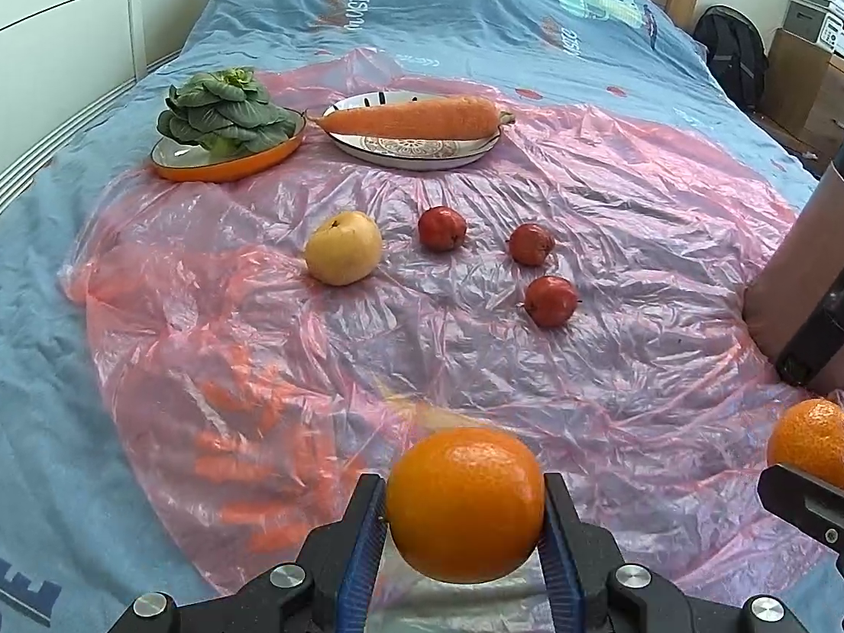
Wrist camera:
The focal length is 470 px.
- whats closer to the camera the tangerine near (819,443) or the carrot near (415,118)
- The tangerine sits closer.
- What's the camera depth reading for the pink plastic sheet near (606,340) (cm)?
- About 29.7 cm from the camera.
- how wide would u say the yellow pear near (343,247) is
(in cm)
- About 5.4 cm across.
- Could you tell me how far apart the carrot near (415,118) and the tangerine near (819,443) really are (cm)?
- My estimate is 43.3 cm.
